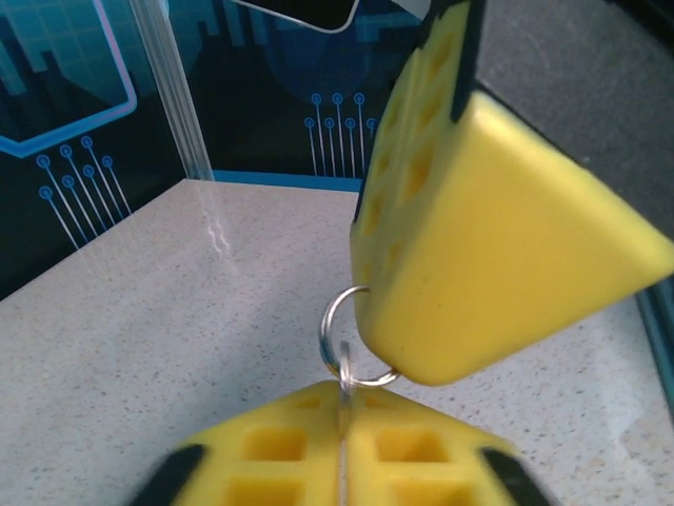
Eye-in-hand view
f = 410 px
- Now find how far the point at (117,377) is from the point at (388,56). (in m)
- 0.533m
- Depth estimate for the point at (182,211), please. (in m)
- 0.667m
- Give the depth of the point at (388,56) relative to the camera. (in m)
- 0.591m
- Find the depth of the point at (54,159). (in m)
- 0.575m
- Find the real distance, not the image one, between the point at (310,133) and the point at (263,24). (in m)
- 0.179m
